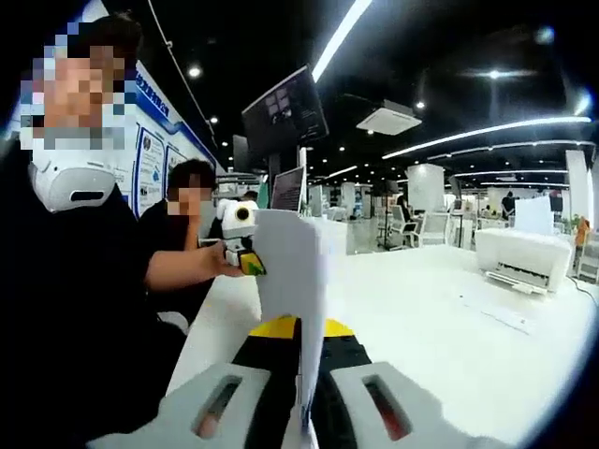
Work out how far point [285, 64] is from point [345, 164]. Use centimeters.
350.2 centimeters
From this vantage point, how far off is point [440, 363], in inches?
6.8 inches
